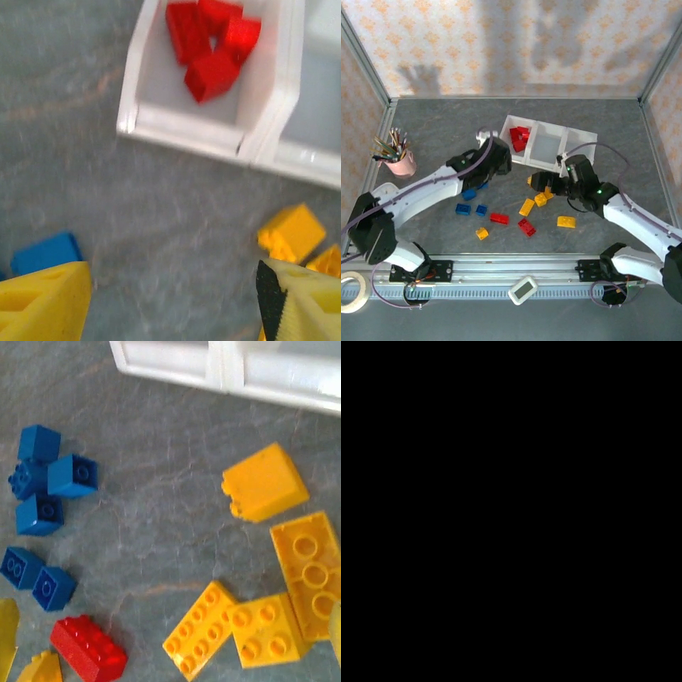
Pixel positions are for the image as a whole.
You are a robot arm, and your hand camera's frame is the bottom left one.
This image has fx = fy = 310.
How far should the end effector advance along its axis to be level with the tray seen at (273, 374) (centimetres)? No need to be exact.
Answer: approx. 13 centimetres
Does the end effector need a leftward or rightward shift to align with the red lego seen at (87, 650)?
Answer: left
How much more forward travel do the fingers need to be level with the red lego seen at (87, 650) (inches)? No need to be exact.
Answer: approx. 4 inches
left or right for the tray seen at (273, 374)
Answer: right
